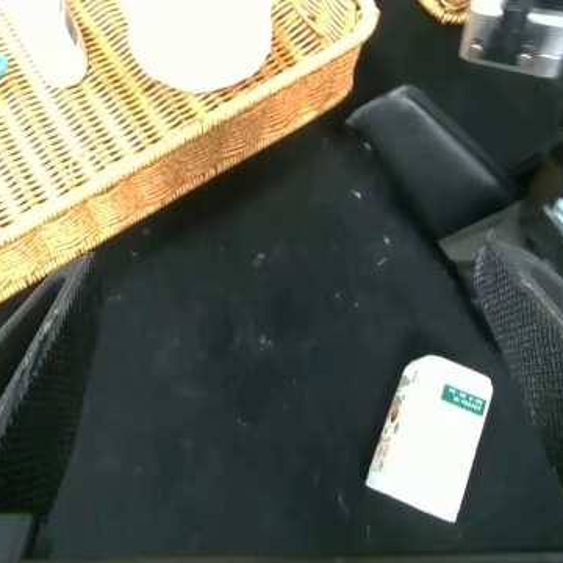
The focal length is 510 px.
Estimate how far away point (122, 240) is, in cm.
33.9
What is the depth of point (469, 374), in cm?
27.7
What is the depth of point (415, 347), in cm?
32.0
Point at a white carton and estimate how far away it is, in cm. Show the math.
Position in the image: (423, 460)
Edges: (409, 504), (456, 363)
Size in the image = √((456 − 409)² + (504 − 363)²) = 149 px
Actual size ≈ 7.9 cm
Distance from the camera = focal length × actual size / size in the image = 510 × 7.9 / 149 = 27.0 cm
